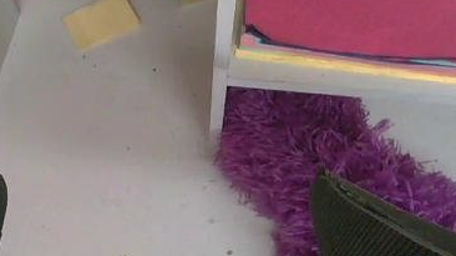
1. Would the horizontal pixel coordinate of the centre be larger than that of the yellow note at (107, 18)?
yes
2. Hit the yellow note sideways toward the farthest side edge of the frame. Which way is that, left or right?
right
